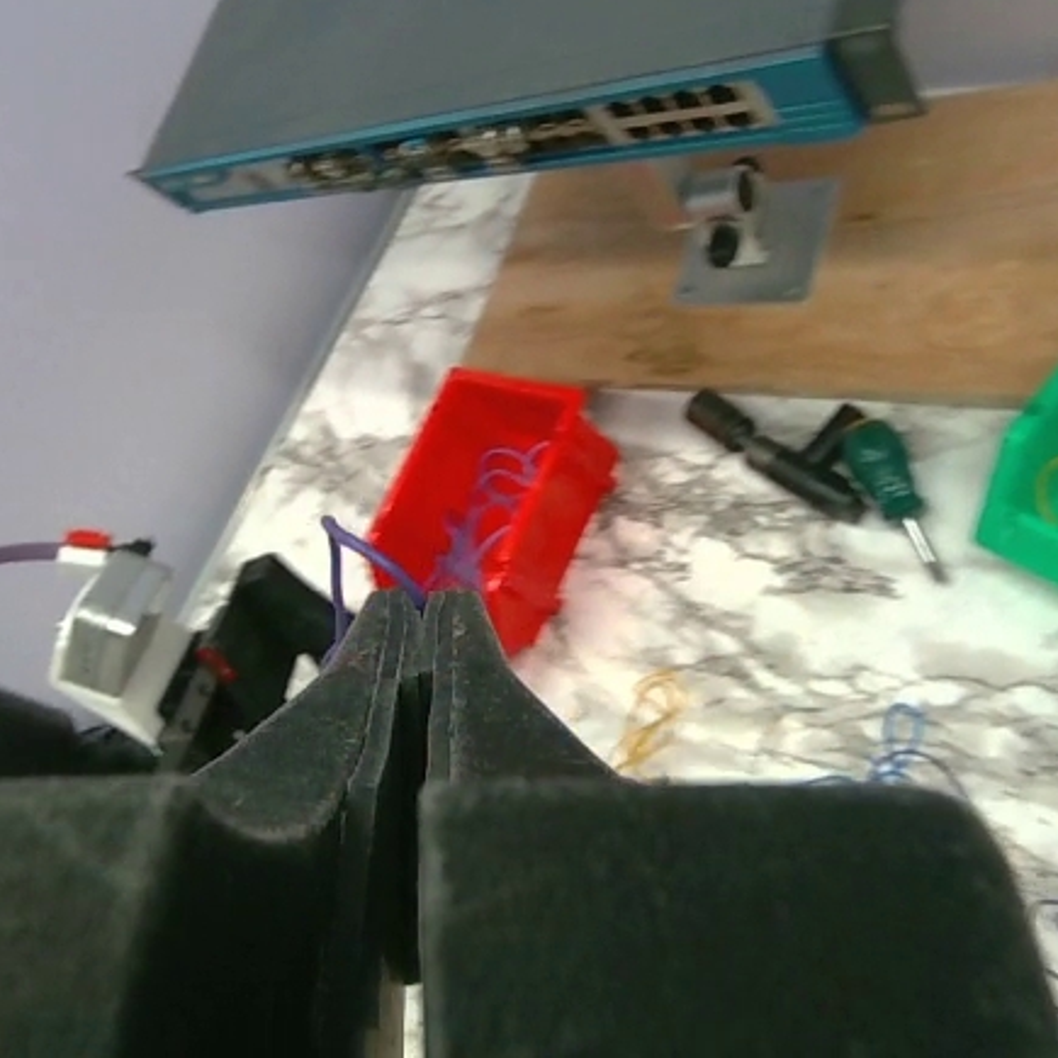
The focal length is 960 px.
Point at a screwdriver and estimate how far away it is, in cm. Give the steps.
Position in the image: (876, 456)
Edge pixels: (847, 407), (946, 572)
Apparent span = √((946 - 847)² + (572 - 407)²) = 192 px
Physical span ≈ 10.8 cm
Depth = focal length · physical span / apparent span = 960 · 10.8 / 192 = 54.0 cm
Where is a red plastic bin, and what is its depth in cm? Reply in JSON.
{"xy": [487, 412], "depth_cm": 68.1}
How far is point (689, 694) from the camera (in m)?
0.56
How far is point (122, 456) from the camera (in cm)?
82.8
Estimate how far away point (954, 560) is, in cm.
50.5
